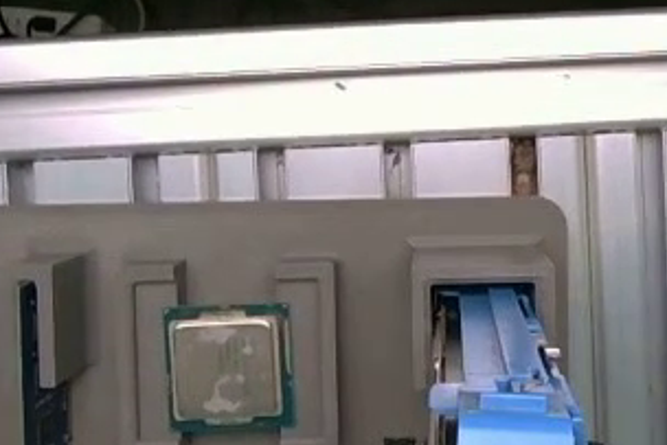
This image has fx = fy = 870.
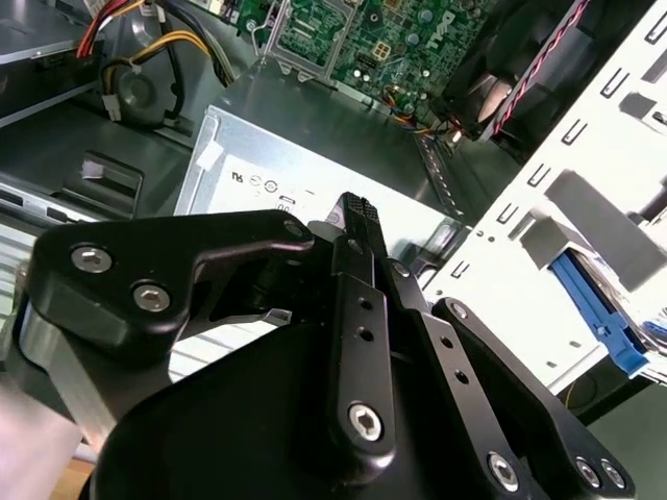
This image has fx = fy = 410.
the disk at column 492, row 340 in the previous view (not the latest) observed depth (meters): 0.189
